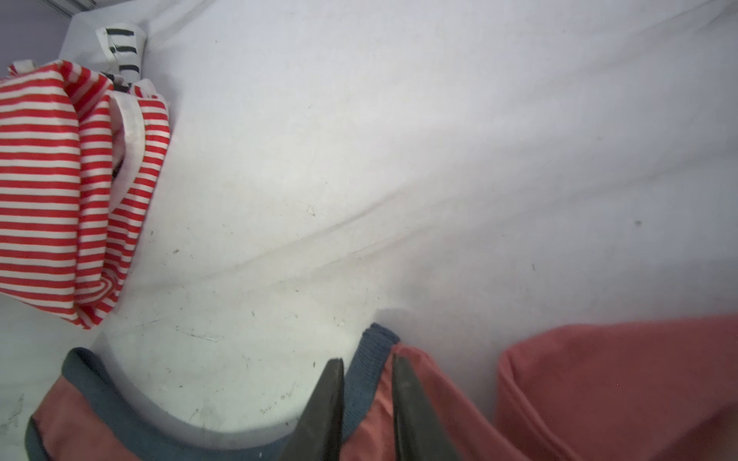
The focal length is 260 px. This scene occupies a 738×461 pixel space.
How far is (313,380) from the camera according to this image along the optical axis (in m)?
0.140

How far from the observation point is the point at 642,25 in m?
0.113

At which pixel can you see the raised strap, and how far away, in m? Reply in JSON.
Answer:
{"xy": [373, 350], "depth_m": 0.128}

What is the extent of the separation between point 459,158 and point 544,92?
4.7cm

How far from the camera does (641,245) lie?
10.1cm

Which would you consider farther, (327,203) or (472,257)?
(327,203)

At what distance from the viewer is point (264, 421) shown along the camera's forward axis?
0.147 metres

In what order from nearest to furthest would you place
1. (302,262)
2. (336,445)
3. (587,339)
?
(336,445) < (587,339) < (302,262)

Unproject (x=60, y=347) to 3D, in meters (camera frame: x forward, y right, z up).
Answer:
(0.229, -0.271, -0.103)

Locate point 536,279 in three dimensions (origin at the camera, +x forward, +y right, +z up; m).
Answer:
(0.112, 0.073, -0.023)

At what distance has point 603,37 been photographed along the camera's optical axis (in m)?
0.118

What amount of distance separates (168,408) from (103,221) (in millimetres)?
137

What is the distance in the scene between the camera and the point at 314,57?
7.00 inches

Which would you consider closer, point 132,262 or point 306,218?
point 306,218

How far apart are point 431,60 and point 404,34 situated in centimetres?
2.6

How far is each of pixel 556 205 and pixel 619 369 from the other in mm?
62

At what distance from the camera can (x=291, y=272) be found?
15.6 centimetres

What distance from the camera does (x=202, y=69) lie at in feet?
0.726
